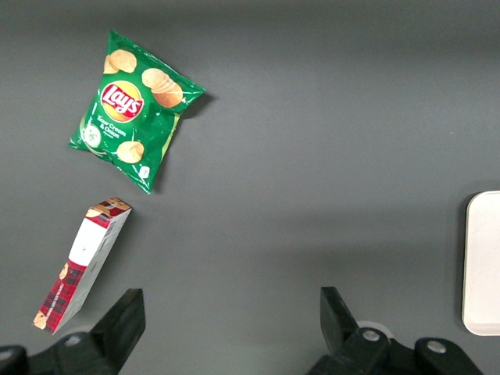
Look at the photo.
Gripper-view vertical move to the chip bag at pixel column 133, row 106: up
the red cookie box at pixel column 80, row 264 offset left or right of the fingertips: left: 26 centimetres
L/R offset from the fingertips to the chip bag: left: 17 centimetres
